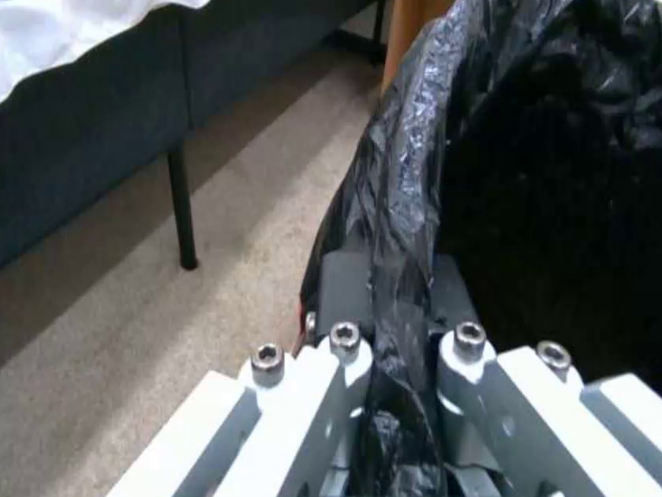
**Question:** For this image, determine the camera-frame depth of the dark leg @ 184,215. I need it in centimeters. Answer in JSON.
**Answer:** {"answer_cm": 60.9}

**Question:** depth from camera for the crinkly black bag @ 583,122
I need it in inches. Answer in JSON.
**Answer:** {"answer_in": 6.7}

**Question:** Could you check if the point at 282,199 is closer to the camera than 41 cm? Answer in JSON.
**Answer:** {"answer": false}

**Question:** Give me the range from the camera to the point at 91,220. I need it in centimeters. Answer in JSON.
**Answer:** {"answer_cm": 69.2}

